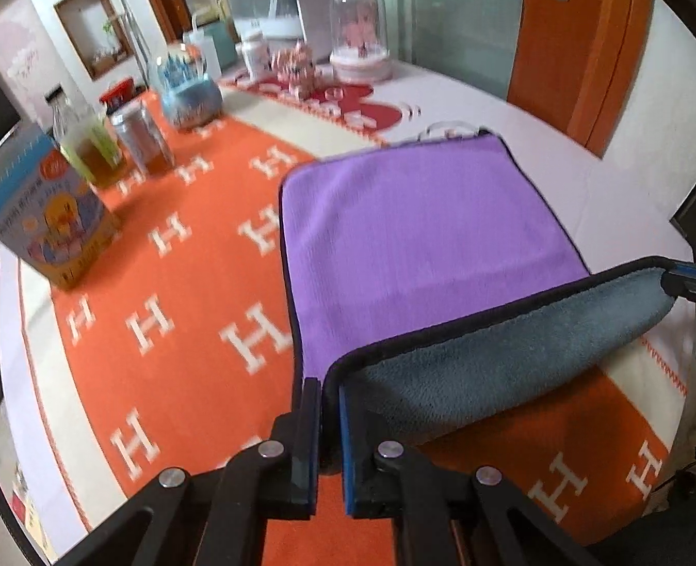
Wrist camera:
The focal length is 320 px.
Judging by eye, pixel (327, 84) is 46.2 cm from the camera.
Along the camera's viewing axis, pixel (447, 340) is 11.8 cm out.
The estimated depth of pixel (87, 494) from the camera is 17.1 cm.
The camera's distance to pixel (148, 342) comes out to 24.9 cm.
Measured from the camera, the closer of pixel (490, 387) and pixel (111, 217) is pixel (490, 387).
Seen from the camera, pixel (118, 81) lies at a depth of 118.5 cm.
Pixel (111, 217) and pixel (447, 340) are 40.1 cm apart.
